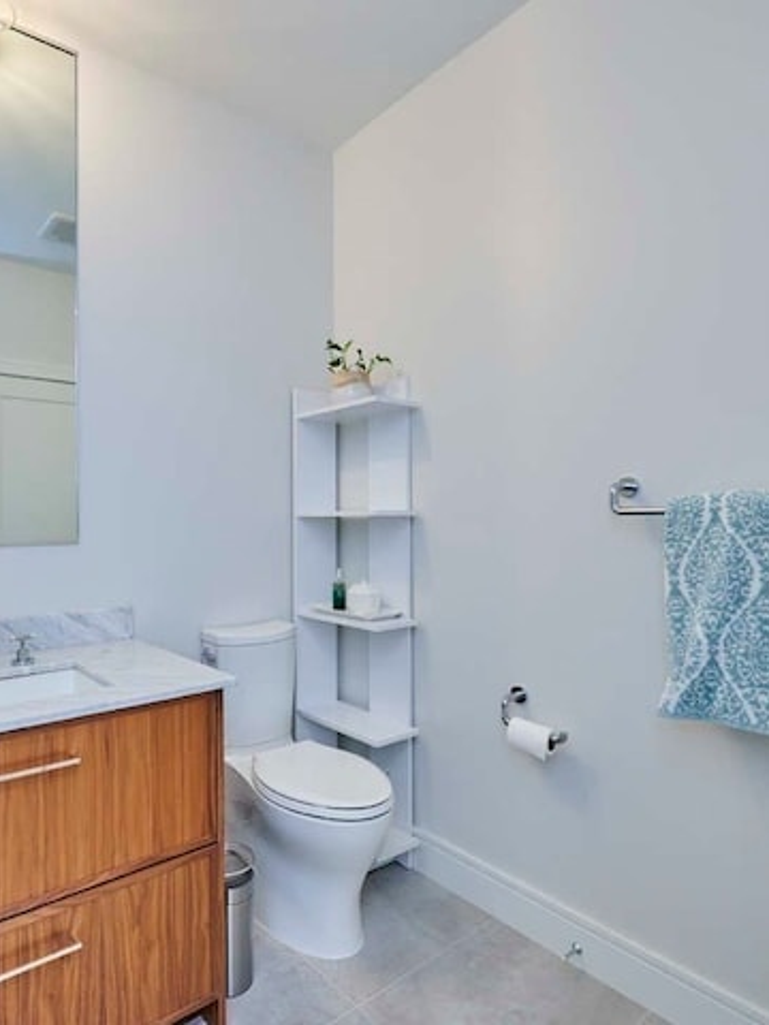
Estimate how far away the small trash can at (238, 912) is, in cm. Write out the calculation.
Edge pixels: (239, 846), (238, 997)
True span: about 38.7 cm
Apparent span = sqrt((239 - 238)^2 + (997 - 846)^2) = 151 px
Focal length: about 630 px
Depth = focal length * true span / apparent span = 630 * 38.7 / 151 = 161.5 cm
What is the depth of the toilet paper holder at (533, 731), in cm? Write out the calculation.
Edge pixels: (503, 695), (554, 751)
True span: about 22.3 cm
Apparent span = sqrt((554 - 503)^2 + (751 - 695)^2) = 76 px
Depth = focal length * true span / apparent span = 630 * 22.3 / 76 = 184.9 cm
